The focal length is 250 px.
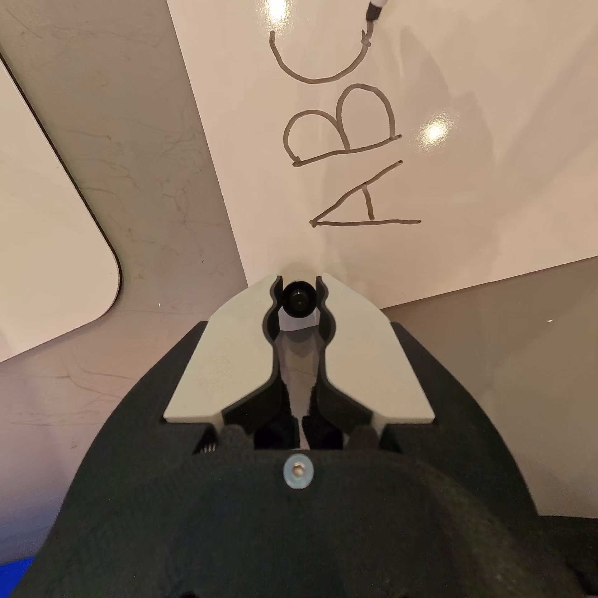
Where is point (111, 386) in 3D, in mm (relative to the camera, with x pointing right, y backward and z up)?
(-116, -156, -54)

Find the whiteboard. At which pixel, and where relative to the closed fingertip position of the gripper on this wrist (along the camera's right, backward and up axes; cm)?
[485,194], offset (10.6, -0.1, 5.0)

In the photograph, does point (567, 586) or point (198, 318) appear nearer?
point (567, 586)

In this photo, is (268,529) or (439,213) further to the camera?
(439,213)

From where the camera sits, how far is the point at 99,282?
14.2 centimetres

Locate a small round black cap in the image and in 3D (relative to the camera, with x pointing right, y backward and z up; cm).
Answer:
[298, 299], at (0.0, -12.4, 0.0)

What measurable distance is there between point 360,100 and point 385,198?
2.03 inches

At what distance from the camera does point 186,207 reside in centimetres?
14.0

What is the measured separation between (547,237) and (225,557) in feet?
0.688

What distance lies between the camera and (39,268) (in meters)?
0.139

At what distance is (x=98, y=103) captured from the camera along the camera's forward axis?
128mm

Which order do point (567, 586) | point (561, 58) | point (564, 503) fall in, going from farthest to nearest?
point (564, 503) > point (561, 58) > point (567, 586)

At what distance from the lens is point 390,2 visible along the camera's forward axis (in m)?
0.125

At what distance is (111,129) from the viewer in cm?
13.1

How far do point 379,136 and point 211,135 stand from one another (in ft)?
0.296

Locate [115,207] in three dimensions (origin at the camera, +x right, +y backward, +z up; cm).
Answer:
(-10.1, -13.8, 5.0)

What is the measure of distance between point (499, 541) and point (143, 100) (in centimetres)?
20.1

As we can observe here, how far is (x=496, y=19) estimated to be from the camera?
128mm

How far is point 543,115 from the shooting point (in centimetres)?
13.8
